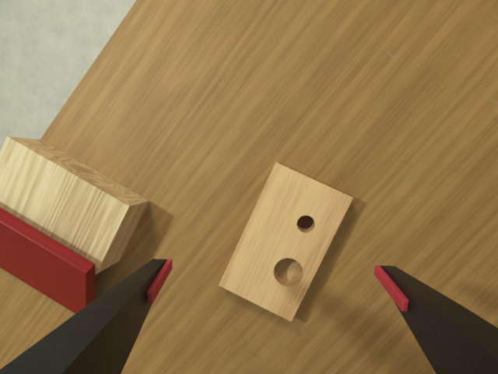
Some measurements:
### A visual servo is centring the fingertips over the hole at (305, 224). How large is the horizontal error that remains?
0.021 m

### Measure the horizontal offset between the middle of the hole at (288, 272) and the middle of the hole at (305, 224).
0.037 m

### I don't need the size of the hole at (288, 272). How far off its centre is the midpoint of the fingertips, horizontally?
0.027 m

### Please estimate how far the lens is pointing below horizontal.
82 deg

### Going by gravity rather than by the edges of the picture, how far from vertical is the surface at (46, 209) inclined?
90 deg

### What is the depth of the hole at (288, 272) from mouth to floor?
0.012 m

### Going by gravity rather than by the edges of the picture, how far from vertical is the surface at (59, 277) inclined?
57 deg

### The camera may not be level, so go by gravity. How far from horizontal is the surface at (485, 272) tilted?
0 deg

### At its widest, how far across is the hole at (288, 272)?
0.021 m

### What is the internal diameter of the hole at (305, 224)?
0.012 m

